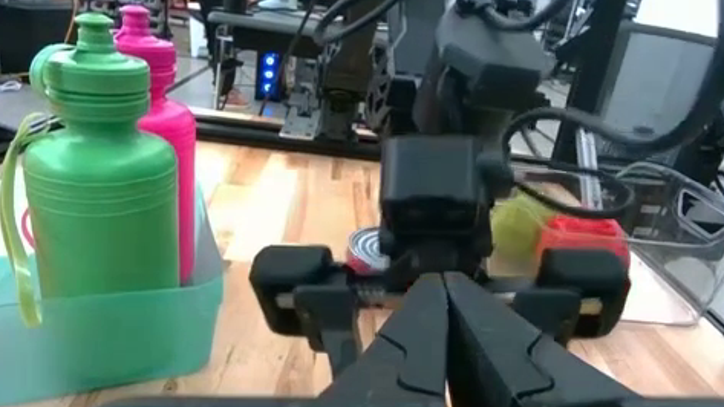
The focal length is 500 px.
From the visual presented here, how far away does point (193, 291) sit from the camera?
0.28 meters

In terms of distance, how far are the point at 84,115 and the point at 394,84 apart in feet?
0.56

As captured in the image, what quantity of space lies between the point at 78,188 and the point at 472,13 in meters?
0.22

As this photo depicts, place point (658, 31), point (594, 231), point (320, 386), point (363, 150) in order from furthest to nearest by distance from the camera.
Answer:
point (658, 31) > point (363, 150) > point (594, 231) > point (320, 386)

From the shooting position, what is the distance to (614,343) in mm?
388

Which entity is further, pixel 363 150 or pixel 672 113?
pixel 672 113

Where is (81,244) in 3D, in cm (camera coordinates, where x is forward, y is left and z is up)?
(26.0, 14.0, -2.0)

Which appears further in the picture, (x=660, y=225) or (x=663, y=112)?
(x=663, y=112)

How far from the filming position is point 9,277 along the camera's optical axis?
390mm

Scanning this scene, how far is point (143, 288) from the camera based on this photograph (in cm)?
28.5

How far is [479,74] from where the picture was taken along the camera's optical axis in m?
0.24

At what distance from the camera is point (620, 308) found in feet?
0.77

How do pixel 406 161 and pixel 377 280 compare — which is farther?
pixel 377 280

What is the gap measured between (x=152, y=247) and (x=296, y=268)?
0.294ft

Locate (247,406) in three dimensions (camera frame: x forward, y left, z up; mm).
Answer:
(36, 8, -14)

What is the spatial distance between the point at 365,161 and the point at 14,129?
42.9 cm

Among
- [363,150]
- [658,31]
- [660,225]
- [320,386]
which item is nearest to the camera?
[320,386]

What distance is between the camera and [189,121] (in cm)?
35.7

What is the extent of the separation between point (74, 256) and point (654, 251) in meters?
0.41

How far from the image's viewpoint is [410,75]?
1.091 feet

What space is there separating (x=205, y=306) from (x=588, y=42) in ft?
2.13

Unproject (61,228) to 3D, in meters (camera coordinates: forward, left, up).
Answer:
(0.256, 0.148, -0.013)

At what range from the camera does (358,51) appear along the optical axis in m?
0.66
